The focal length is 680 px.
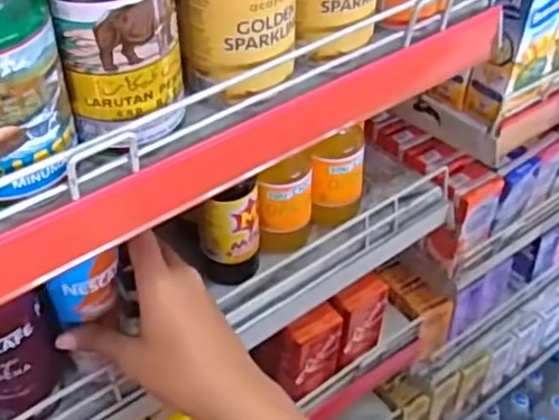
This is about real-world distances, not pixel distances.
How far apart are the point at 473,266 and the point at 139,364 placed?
0.472m

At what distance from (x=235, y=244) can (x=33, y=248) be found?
19.9 cm

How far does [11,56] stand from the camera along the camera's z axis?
0.893 feet

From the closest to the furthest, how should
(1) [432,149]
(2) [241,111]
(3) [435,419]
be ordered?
1. (2) [241,111]
2. (1) [432,149]
3. (3) [435,419]

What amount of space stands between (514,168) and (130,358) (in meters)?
0.459

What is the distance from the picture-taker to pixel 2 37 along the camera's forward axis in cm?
27.6

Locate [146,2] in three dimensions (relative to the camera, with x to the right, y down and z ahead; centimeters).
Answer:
(-6.2, -9.7, 30.3)

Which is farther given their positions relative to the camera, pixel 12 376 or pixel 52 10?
pixel 12 376

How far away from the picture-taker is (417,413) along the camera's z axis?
105.8 centimetres

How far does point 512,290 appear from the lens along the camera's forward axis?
0.977 metres

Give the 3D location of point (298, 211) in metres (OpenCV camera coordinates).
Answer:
(0.014, 0.000, 0.547)

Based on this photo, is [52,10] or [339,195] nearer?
[52,10]

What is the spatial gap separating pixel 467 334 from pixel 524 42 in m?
0.482

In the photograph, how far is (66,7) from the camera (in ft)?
0.966

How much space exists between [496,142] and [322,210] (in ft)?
0.565

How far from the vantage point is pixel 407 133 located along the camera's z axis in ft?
2.453

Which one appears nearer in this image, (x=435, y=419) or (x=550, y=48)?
(x=550, y=48)

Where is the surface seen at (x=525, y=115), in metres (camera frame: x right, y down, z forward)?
(0.219, -0.086, 0.630)

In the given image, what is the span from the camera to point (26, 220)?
1.078 ft

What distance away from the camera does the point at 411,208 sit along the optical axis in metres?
0.614

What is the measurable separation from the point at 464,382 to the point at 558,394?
43.0 cm

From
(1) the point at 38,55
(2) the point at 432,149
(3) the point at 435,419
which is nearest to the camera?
(1) the point at 38,55

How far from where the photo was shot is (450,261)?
0.751 metres
